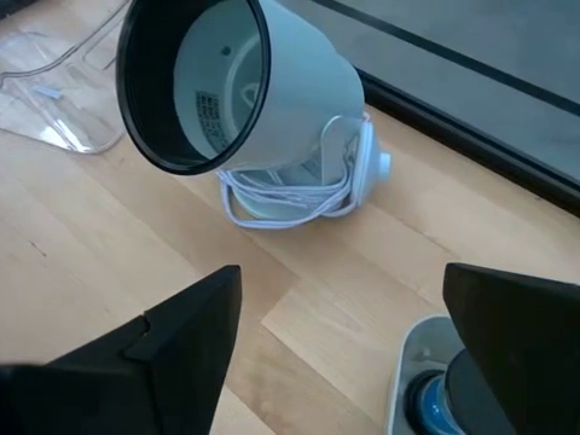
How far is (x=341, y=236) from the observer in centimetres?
33.1

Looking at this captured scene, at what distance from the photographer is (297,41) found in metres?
0.213

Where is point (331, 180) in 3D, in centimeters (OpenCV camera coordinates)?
(3.2, -2.8, 29.7)

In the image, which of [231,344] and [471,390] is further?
[471,390]

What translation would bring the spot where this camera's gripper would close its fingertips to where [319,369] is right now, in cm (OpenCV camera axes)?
(0.4, 8.9, 16.9)

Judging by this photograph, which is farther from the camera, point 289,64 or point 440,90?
point 440,90

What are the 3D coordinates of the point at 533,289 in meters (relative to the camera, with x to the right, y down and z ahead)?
(0.047, 0.014, 0.072)

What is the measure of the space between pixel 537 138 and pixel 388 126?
1343 millimetres

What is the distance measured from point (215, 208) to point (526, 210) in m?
0.275

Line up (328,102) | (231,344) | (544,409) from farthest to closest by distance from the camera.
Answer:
(328,102) → (231,344) → (544,409)

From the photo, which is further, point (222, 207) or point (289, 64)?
point (222, 207)

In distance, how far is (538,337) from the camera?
67 mm

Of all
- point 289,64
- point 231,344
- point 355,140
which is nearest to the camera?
point 231,344

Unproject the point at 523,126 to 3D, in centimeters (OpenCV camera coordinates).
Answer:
(90.6, -35.4, 145.6)

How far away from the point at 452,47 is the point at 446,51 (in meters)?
0.030

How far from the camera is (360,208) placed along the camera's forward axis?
13.53 inches

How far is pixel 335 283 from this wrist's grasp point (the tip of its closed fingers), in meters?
0.205

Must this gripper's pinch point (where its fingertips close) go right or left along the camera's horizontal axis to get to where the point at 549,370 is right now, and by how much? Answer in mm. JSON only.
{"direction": "right", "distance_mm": 28}

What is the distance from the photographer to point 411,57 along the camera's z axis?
5.543 feet

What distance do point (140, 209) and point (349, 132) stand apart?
202 mm

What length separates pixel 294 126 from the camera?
8.68 inches

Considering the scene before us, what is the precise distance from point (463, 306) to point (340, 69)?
0.202 m

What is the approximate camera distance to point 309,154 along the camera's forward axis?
266mm

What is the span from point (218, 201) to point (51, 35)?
350mm

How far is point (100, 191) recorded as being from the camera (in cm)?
37.1

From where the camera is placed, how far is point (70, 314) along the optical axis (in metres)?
0.311

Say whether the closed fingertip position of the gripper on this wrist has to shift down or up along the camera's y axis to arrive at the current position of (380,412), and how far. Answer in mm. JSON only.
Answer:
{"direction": "down", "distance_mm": 113}
